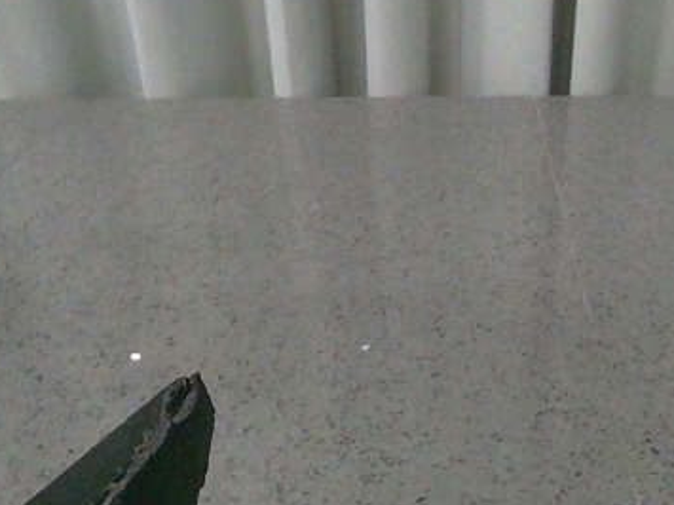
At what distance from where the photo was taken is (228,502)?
0.292 meters

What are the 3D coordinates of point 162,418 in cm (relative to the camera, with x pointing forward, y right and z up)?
(9.1, -2.0, -1.9)

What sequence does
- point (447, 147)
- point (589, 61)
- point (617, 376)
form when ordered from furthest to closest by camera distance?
point (589, 61), point (447, 147), point (617, 376)

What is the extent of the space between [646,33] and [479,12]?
147 mm

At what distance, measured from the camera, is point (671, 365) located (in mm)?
332

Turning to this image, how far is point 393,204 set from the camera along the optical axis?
48.5 cm

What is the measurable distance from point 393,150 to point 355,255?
14.7 centimetres

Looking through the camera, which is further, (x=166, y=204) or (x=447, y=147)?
(x=447, y=147)

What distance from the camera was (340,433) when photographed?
0.316 meters

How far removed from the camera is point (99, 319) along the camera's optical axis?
1.317 feet

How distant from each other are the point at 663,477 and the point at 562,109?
1.292 feet

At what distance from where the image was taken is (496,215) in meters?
0.462

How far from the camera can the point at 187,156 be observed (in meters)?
0.575

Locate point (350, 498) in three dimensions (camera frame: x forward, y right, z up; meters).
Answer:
(0.288, 0.005, -0.092)

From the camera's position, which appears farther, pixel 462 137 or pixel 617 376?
pixel 462 137

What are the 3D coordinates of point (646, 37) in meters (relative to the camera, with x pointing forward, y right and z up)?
(0.625, 0.269, 0.188)

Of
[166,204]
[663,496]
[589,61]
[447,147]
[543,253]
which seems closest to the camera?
[663,496]

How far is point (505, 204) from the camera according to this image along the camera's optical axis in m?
0.473

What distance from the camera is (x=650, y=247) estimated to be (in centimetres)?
41.7

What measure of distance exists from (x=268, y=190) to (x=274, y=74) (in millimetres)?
200

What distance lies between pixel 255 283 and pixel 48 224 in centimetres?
16.1

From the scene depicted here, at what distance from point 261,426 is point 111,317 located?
4.72 inches

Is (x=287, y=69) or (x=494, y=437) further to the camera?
(x=287, y=69)
